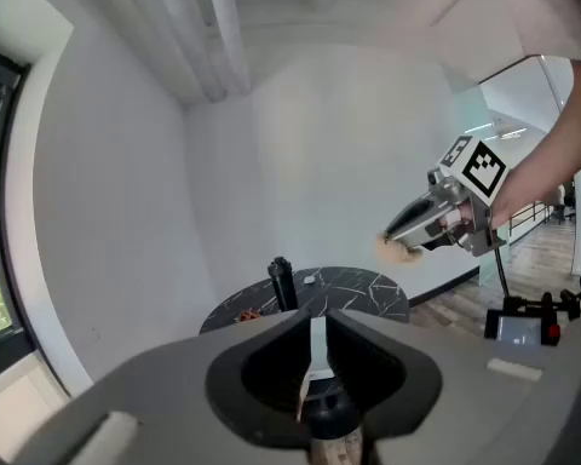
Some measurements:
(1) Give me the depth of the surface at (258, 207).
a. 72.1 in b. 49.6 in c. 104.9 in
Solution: b.
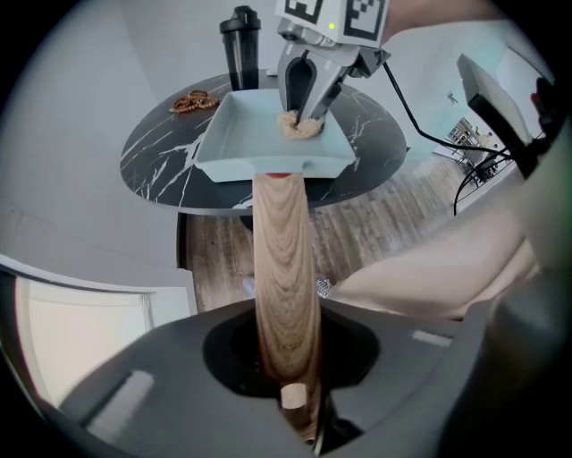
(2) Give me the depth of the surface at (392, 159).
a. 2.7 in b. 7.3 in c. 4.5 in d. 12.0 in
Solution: b.
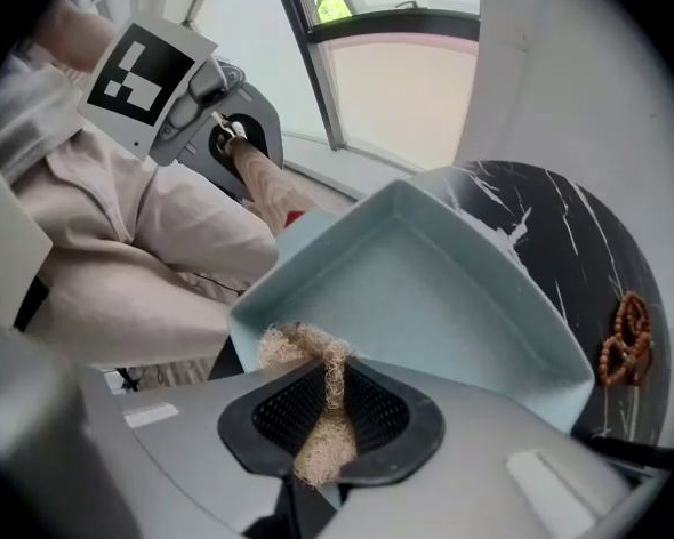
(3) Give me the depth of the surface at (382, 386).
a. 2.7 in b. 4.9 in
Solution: a.
